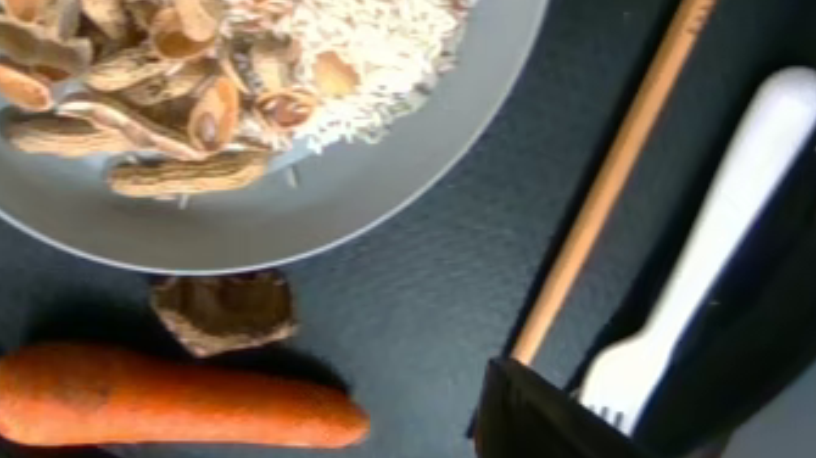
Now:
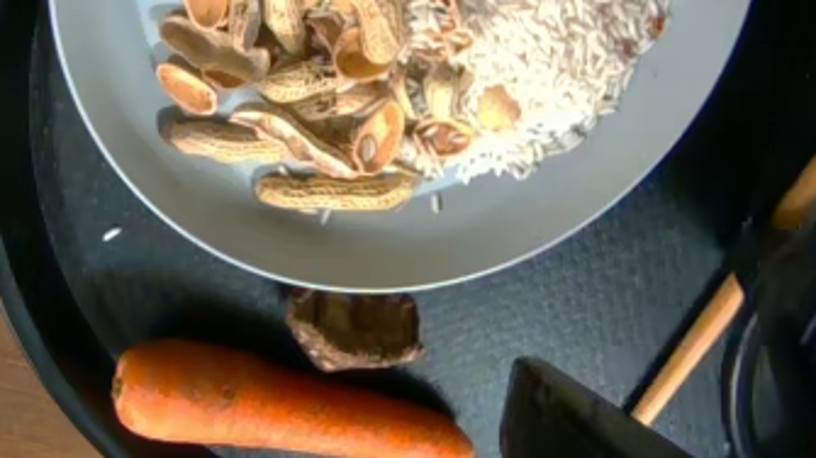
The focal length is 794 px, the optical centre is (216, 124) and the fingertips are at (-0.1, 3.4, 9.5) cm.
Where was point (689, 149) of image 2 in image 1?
[524, 95]
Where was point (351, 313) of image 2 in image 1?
[220, 295]
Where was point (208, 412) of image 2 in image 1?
[82, 412]
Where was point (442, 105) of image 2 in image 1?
[270, 77]
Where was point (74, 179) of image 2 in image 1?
out of view
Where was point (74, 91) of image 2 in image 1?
out of view
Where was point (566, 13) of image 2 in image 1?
out of view
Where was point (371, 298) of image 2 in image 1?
[239, 277]
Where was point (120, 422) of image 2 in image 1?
out of view
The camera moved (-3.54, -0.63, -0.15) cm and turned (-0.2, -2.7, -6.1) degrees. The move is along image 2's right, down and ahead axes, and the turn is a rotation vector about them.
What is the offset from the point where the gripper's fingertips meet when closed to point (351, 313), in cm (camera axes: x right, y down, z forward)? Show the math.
Match in image 1: (220, 295)
Lens distortion: small
Corrected for the turn = (220, 295) rotated by (0.2, 2.7, 6.1) degrees = (239, 294)
Shift in x = 239 - 351 = -112 px
Pixels from centre = 239 - 216 = 23 px
Depth = (focal length * move right - pixels from centre * move ahead) / shift = (794 * (-3.54) - 23 * (-0.15)) / (-112) = (-2810.76 - (-3.45)) / (-112) = -2807.31 / (-112) = 25.1 cm
Right of the camera = (x - centre x) * depth / focal length = (351 - 216) * 25.1 / 794 = 4.3 cm
Down from the camera = (y - centre y) * depth / focal length = (313 - 124) * 25.1 / 794 = 6.0 cm
Offset = (right, down, depth) - fingertips = (4.3, 6.0, 25.1) - (-0.1, 3.4, 9.5) = (4.4, 2.6, 15.6) cm
Is that point where the fingertips would close? no
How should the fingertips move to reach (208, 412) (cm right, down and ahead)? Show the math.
Match in image 1: (82, 412)
Lens distortion: small
Corrected for the turn = (82, 412) rotated by (0.2, 2.7, 6.1) degrees = (91, 393)
Shift in x = 91 - 208 = -117 px
Pixels from centre = 91 - 216 = -125 px
Depth = (focal length * move right - pixels from centre * move ahead) / shift = (794 * (-3.54) - (-125) * (-0.15)) / (-117) = (-2810.76 - 18.75) / (-117) = -2829.51 / (-117) = 24.2 cm
Right of the camera = (x - centre x) * depth / focal length = (208 - 216) * 24.2 / 794 = -0.2 cm
Down from the camera = (y - centre y) * depth / focal length = (412 - 124) * 24.2 / 794 = 8.8 cm
Offset = (right, down, depth) - fingertips = (-0.2, 8.8, 24.2) - (-0.1, 3.4, 9.5) = (-0.1, 5.4, 14.7) cm
Is that point where the fingertips would close? no
